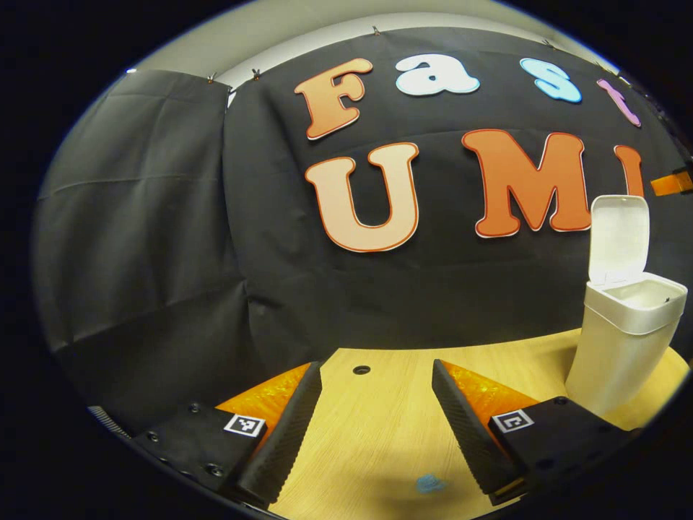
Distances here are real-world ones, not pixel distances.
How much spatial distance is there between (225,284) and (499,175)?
912 mm

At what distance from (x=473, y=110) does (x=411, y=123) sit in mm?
179

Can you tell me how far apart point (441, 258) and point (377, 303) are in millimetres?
258

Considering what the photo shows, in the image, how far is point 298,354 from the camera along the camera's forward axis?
0.820 m

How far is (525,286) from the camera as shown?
473 mm

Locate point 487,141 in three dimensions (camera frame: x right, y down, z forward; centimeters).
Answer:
(34.3, -34.6, 43.0)

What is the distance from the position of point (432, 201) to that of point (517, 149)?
11.53 inches

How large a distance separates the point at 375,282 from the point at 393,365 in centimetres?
31.2

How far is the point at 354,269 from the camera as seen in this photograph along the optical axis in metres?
0.710

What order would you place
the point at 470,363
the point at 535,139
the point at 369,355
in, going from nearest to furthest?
the point at 535,139 → the point at 470,363 → the point at 369,355

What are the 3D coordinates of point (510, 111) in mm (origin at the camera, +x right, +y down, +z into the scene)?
(407, -452, 362)

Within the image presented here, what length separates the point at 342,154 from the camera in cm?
62.0

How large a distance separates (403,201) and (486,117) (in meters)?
0.365

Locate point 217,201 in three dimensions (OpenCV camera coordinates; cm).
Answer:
(-46.4, -23.6, 70.9)

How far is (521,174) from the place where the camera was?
0.416 metres

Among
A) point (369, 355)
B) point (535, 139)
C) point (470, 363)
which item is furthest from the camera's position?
point (369, 355)

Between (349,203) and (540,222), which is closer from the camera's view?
(540,222)

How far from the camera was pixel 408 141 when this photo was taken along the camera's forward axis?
20.79 inches

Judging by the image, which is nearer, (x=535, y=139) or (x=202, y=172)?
(x=535, y=139)

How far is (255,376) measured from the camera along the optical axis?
74.8 centimetres

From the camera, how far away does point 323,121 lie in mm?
610

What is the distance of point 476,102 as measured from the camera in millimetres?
404

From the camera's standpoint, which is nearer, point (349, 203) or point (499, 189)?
point (499, 189)
